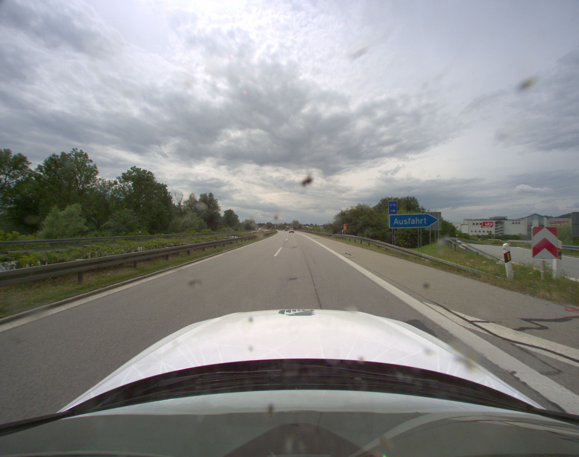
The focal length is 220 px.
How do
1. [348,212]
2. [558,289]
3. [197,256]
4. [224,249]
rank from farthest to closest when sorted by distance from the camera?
[348,212], [224,249], [197,256], [558,289]

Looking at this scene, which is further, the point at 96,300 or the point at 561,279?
the point at 561,279

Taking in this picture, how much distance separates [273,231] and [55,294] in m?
65.7

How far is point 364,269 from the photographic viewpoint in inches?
307

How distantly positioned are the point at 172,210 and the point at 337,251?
267 ft

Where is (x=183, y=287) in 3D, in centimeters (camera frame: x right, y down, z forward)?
(-305, 164, 600)

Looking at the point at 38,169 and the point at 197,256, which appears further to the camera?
the point at 38,169

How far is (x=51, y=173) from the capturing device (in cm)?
4267

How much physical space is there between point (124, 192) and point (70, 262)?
243 feet

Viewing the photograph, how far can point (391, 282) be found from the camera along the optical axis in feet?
19.1

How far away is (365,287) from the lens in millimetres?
5494

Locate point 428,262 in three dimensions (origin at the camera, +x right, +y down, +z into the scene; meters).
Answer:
(5.26, 1.36, 8.44)

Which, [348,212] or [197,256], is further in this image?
[348,212]

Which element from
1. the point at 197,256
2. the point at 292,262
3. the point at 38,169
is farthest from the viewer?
the point at 38,169

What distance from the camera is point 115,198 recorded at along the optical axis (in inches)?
2346

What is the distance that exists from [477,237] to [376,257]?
68335mm

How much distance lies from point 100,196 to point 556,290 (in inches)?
3753

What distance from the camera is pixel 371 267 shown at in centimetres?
822

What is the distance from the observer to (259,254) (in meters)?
13.9

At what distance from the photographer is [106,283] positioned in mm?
6117

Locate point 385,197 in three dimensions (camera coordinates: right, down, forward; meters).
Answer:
(17.46, -5.54, 41.23)

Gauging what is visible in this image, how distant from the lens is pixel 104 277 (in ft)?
21.8

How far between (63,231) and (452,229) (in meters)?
55.4
